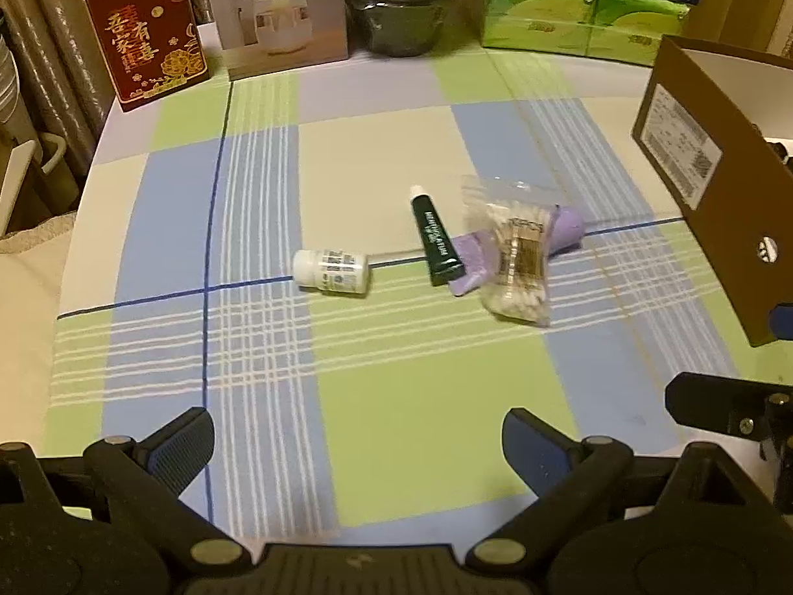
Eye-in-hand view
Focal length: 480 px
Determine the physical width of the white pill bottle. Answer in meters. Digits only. 0.026
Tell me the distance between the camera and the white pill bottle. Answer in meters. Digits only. 0.298
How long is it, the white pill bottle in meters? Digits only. 0.048
